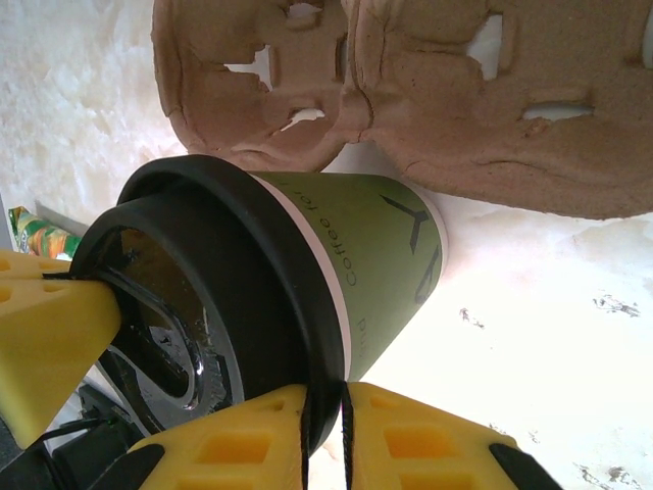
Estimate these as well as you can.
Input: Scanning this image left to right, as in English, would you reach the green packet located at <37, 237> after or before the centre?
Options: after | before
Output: before
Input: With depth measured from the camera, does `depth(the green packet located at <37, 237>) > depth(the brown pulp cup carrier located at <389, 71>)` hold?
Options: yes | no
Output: yes
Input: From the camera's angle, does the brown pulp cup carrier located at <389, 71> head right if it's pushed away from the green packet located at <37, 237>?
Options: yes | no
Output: yes
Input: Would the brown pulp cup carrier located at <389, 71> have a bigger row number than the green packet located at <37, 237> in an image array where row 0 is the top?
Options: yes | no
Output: no
